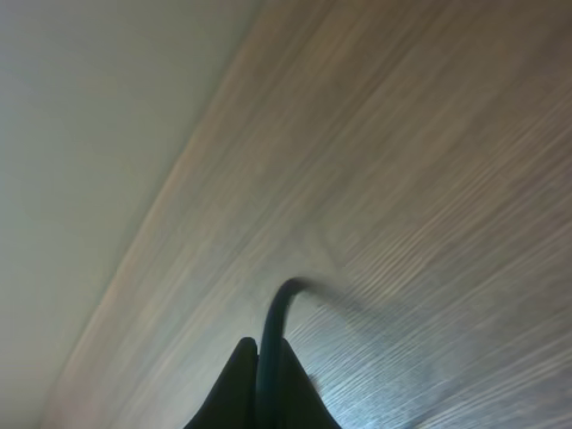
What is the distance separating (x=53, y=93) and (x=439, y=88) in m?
0.441

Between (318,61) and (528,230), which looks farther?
(318,61)

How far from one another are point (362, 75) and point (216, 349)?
322mm

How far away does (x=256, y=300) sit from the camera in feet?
1.291

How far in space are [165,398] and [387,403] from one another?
339mm

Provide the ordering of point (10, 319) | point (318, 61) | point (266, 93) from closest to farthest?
point (318, 61)
point (266, 93)
point (10, 319)

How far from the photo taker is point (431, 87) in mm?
290

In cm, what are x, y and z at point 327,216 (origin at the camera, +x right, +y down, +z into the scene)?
(3.6, 0.2, 34.4)

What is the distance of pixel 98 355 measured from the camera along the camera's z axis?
2.297ft

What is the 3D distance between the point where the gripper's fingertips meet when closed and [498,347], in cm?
19.0

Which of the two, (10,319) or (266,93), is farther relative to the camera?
(10,319)

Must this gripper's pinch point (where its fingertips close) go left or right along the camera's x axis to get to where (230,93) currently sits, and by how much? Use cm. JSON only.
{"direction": "left", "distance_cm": 6.8}

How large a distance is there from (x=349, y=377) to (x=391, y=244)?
0.106 metres

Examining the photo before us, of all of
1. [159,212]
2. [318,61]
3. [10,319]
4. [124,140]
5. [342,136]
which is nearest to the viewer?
[342,136]

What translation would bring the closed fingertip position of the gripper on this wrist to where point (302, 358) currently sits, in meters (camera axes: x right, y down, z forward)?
(0.019, 0.090, 0.241)

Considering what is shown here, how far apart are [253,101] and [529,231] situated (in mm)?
331

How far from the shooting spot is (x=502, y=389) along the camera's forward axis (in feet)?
0.734

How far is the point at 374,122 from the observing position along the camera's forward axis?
32.4 centimetres

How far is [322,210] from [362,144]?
0.220 feet

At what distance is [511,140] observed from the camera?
0.798 ft

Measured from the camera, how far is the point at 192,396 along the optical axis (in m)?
0.450

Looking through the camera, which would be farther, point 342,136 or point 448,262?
point 342,136

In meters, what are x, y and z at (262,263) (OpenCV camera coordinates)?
(-0.024, 0.051, 0.398)

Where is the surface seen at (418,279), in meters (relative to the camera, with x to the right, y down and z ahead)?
(0.091, 0.045, 0.272)

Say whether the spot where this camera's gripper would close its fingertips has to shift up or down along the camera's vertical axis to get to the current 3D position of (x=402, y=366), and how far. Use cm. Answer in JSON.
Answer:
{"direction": "down", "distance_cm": 7.0}

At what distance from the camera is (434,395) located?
0.250 metres

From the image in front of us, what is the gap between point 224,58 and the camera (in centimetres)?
52.8
